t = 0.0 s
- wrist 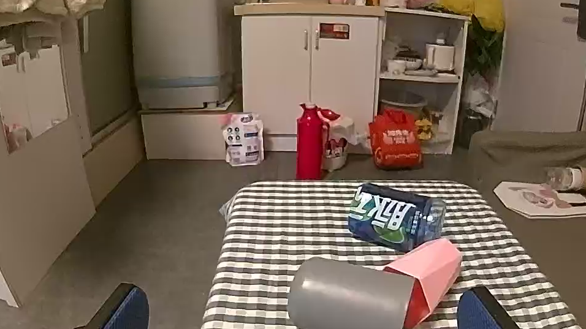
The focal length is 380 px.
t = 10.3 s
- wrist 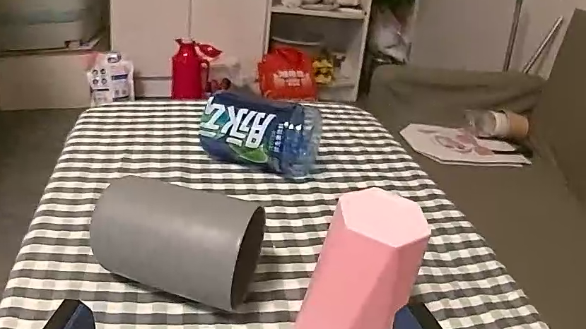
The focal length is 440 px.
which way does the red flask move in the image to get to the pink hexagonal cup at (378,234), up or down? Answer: Down
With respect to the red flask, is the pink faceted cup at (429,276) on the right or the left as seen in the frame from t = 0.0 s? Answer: Right
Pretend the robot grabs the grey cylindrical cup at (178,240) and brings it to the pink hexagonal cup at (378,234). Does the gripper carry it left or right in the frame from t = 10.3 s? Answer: Right
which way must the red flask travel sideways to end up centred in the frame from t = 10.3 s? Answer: Right
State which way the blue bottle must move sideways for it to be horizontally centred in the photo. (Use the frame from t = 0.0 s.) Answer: Left
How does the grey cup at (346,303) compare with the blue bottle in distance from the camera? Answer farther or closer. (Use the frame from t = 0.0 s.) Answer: Closer
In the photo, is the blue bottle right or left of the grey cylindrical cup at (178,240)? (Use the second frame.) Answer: Right
